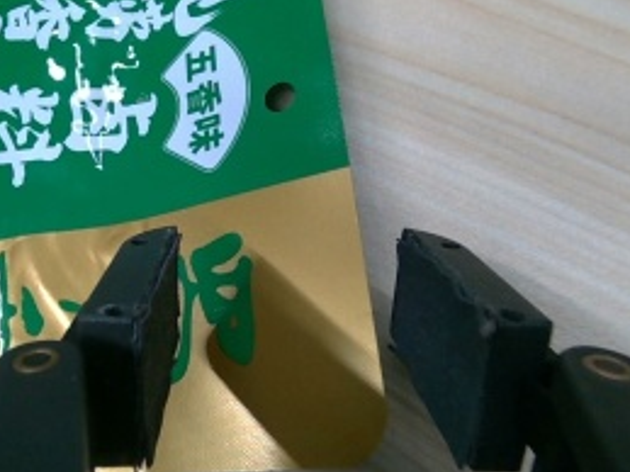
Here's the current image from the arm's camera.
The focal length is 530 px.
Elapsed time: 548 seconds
Work out how far the pouch near (86, 120) is from pixel (307, 212). Round it. -> 7 cm
From where this photo was taken, how far away is pixel (606, 203)? Round it. -> 13 cm
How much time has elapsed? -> 548 seconds have elapsed.
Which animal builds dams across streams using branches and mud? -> Beavers build dams across streams using branches and mud.
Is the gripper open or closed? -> The gripper is open.
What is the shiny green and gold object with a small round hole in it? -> A packet with Chinese writing
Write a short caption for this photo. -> A robot gripper hovers over the corner of a green and gold packet on a pale wood-grain surface.
What's the depth to the pouch near (86, 120)? Round it. -> 13 cm
